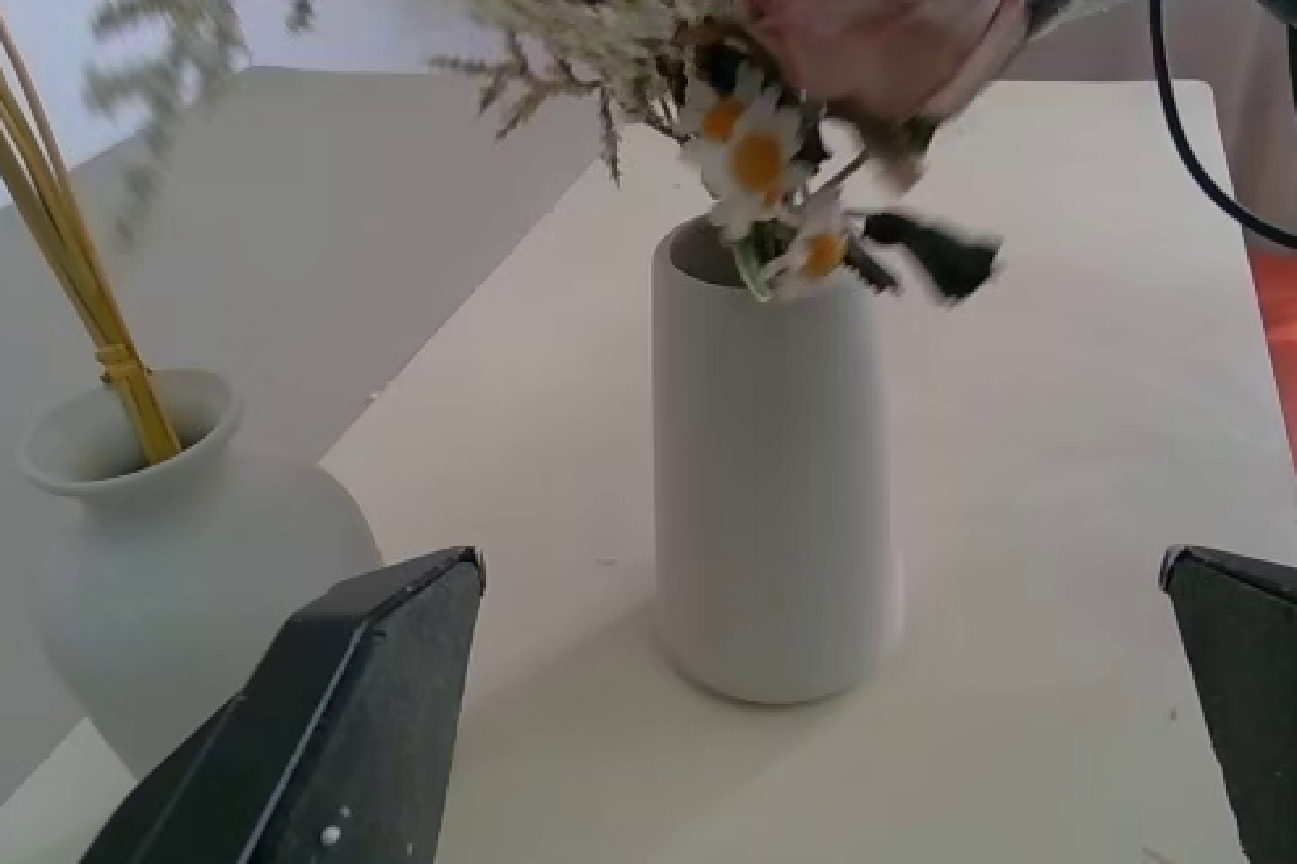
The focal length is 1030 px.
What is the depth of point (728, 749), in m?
0.31
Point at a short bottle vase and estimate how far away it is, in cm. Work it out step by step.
Location: (171, 571)
Opposite edges: (45, 640), (253, 455)
Apparent size = sqrt((253 - 45)^2 + (640 - 455)^2) = 278 px
Actual size ≈ 6.3 cm
Distance = focal length * actual size / apparent size = 1030 * 6.3 / 278 = 23.3 cm
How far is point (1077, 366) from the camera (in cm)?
45.7
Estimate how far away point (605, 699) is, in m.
0.33
